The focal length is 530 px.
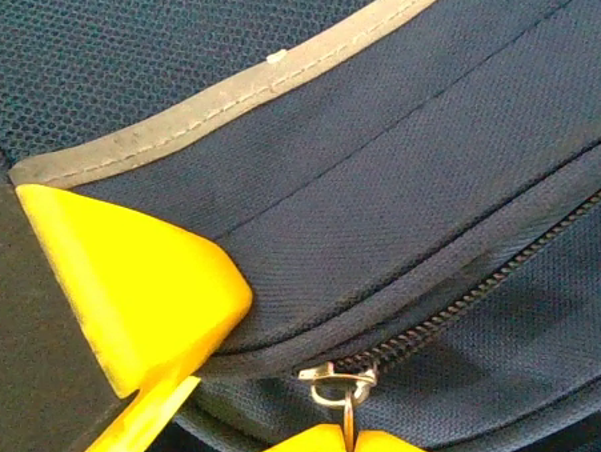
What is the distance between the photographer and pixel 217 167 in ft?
0.366

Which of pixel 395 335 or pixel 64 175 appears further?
pixel 64 175

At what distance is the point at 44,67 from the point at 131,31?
0.020 m

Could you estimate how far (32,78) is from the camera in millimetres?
121

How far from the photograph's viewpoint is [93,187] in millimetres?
115

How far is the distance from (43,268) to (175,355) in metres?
0.021

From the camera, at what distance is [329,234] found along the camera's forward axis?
0.099 meters

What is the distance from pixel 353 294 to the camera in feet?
0.300

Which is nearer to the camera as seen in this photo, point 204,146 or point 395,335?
point 395,335

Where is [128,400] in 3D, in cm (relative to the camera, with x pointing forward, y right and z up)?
(6.9, -2.2, -2.3)

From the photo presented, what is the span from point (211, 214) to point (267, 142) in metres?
0.019

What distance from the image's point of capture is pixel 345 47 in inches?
4.39

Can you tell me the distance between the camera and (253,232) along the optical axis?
105mm

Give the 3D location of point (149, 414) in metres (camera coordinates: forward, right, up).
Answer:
(0.083, -0.024, -0.030)

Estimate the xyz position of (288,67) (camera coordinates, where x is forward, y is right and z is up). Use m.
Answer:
(0.113, -0.002, 0.033)

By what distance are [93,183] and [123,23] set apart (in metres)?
0.037

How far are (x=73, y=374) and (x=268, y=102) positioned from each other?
0.067 meters

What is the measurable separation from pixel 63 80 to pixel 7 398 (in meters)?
0.078

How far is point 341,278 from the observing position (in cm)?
9.3

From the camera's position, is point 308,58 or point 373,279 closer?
point 373,279

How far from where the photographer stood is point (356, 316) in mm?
91
